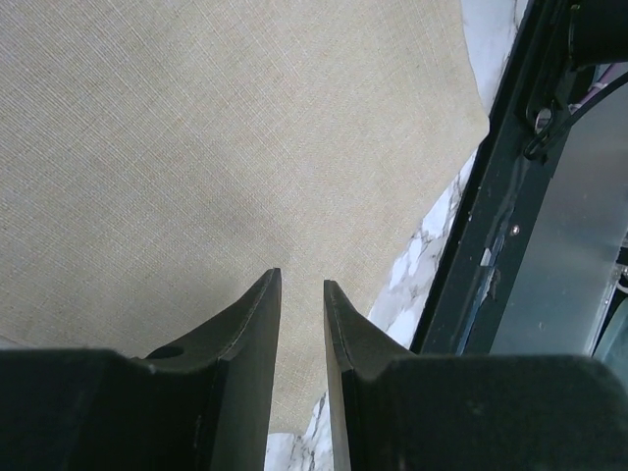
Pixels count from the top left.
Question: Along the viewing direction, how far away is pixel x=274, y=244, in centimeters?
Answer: Approx. 19.2 cm.

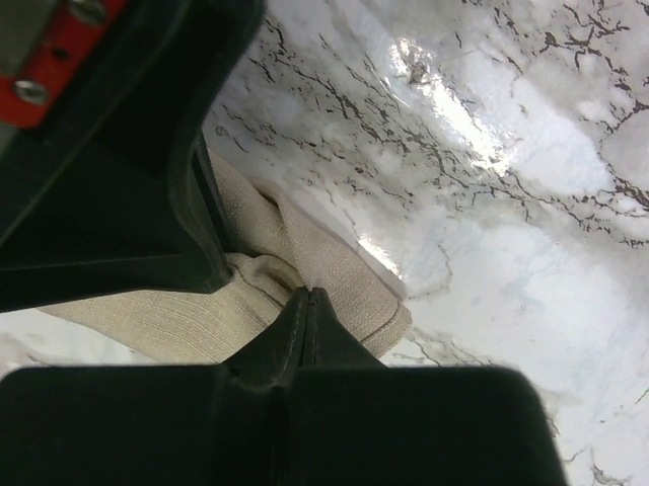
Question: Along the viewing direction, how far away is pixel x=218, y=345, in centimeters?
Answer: Approx. 15.6 cm.

